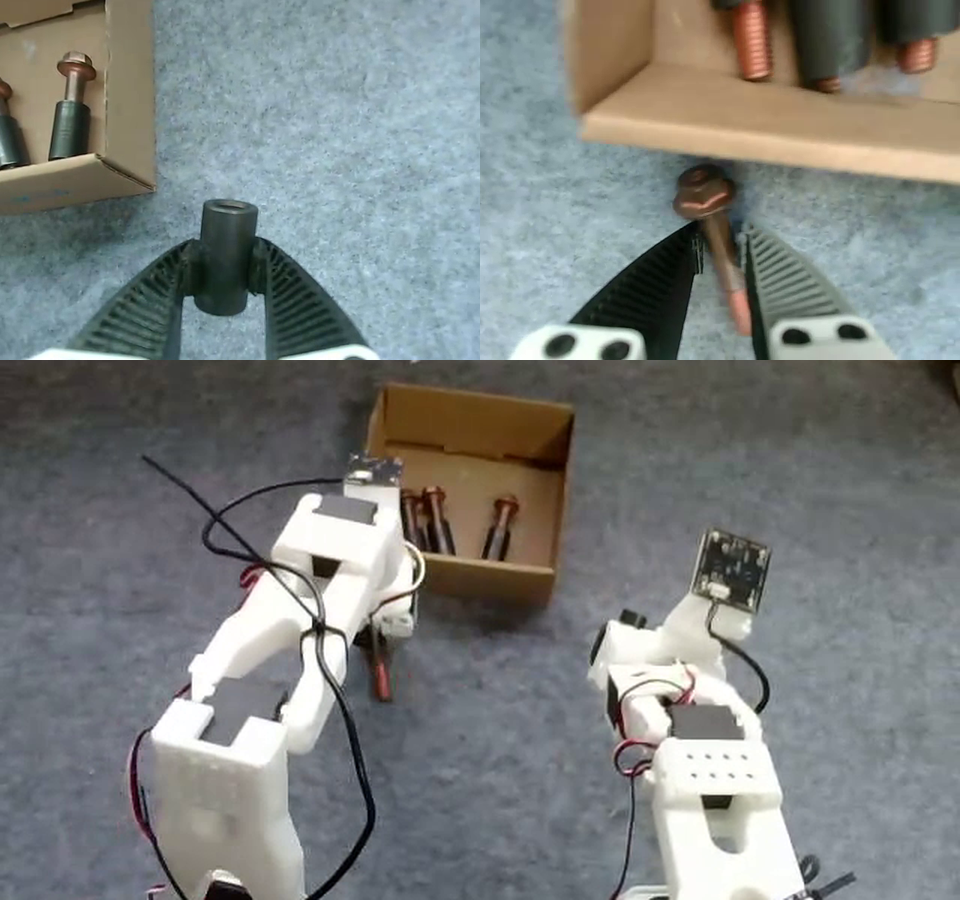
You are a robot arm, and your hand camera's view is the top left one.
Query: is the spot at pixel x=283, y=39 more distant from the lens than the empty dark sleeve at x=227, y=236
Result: Yes.
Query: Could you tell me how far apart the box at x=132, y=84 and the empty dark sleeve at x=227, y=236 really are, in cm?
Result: Somewhere around 10.7 cm.
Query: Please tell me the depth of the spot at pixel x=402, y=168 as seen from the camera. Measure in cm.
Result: Looks like 16.9 cm.
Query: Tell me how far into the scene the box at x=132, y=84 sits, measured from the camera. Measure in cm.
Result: 18.2 cm or so.
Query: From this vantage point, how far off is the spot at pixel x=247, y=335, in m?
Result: The camera is 0.164 m from the spot at pixel x=247, y=335.
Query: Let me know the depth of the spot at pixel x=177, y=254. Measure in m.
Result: It's roughly 0.115 m from the lens.
